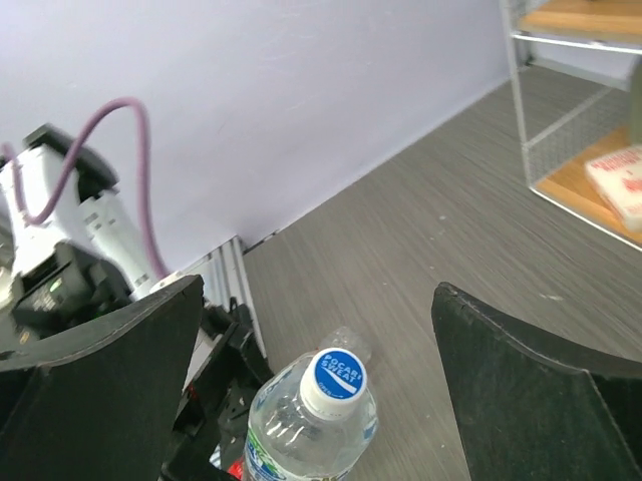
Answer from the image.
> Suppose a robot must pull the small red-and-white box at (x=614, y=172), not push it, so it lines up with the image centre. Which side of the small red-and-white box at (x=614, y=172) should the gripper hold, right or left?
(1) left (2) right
(1)
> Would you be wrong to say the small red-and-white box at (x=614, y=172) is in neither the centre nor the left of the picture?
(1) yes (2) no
(2)
